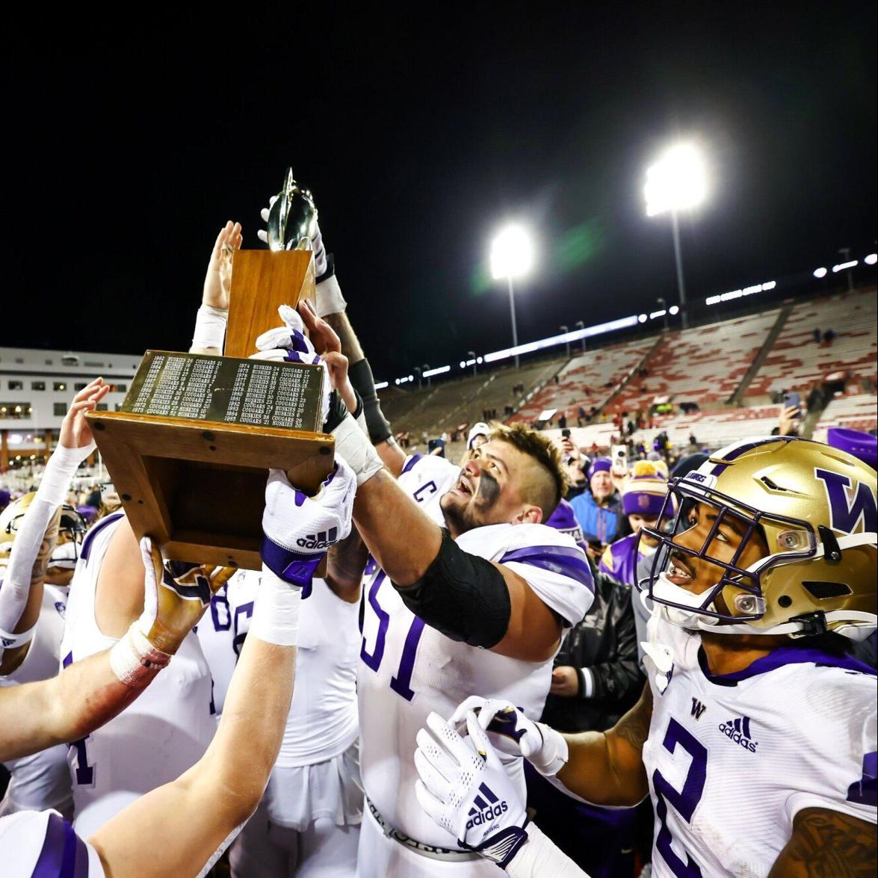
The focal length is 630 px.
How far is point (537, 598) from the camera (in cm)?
80.3
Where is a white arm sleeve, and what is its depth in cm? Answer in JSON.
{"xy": [31, 545], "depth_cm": 96.3}
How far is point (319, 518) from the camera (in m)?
0.59
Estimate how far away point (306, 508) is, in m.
0.59
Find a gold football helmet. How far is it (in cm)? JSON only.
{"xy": [793, 535], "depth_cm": 75.8}
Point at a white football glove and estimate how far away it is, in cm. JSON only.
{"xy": [469, 790], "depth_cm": 73.7}
